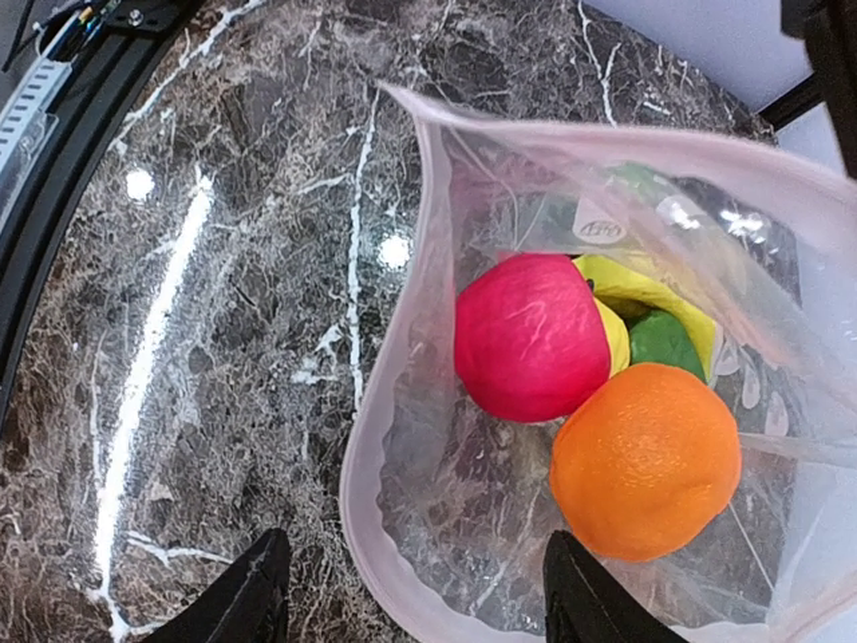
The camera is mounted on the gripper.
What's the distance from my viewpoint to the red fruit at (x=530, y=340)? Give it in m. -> 0.176
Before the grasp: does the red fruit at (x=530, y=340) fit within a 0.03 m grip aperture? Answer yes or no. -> no
